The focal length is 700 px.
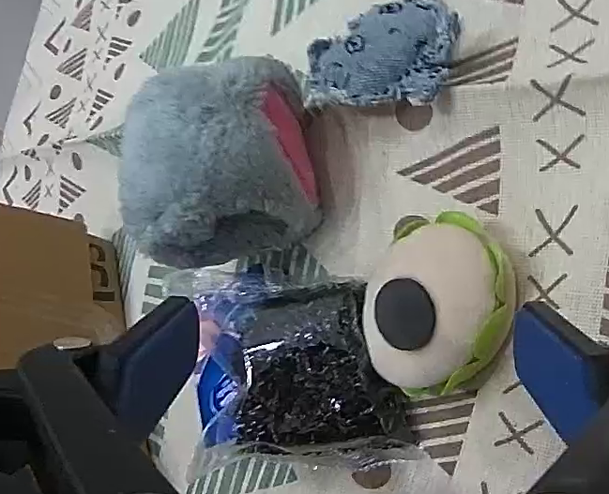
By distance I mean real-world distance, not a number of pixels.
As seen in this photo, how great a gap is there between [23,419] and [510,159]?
19.1 centimetres

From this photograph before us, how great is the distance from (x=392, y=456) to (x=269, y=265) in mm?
105

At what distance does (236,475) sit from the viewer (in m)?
0.30

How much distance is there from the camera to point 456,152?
0.25 metres

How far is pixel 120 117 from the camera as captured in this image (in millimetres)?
488

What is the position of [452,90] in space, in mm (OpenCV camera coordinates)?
(55, -57, 250)

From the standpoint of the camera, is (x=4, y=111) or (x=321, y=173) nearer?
(x=321, y=173)

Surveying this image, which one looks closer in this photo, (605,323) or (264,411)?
(605,323)

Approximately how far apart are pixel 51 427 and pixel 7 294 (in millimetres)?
321

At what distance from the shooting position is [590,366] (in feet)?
0.32

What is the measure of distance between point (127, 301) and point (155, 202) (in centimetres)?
18.0

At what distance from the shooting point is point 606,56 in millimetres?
214

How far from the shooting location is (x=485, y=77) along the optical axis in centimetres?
24.8

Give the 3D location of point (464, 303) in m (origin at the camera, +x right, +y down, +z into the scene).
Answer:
(0.050, 0.018, 0.215)

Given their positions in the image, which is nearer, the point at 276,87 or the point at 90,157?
the point at 276,87

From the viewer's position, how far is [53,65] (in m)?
0.64

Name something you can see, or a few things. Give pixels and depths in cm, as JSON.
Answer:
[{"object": "fluffy blue plush", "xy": [216, 167], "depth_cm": 24.9}]

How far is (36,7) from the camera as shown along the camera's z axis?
1583mm
